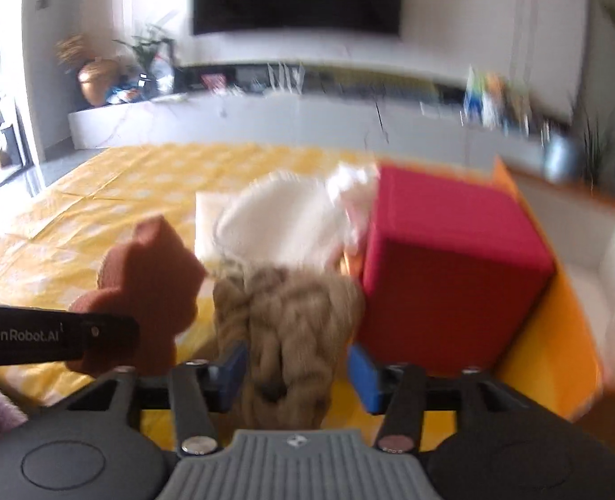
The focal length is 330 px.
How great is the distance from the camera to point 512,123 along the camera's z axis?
5.142ft

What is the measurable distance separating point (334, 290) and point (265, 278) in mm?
48

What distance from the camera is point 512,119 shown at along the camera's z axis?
1.557m

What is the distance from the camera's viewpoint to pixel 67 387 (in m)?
0.200

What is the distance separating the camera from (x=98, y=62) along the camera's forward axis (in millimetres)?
1744

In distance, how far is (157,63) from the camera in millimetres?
1813

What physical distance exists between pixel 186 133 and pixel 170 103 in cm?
22.1

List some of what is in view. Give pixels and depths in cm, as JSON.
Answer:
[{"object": "plush brown cloth", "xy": [291, 321], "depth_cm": 19.3}]

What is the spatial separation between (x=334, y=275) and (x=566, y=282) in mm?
150

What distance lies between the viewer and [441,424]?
200 millimetres

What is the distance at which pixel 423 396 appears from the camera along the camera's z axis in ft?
0.260

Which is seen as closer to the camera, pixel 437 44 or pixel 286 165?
pixel 286 165

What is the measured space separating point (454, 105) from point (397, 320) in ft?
6.384

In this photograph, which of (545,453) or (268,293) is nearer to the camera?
(545,453)

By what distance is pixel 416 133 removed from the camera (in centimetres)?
162.7

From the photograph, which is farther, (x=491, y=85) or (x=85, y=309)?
(x=491, y=85)

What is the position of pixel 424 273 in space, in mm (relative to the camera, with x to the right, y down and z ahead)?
(68, 13, 188)

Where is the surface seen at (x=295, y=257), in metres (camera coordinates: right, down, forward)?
(-0.011, 0.007, 0.313)
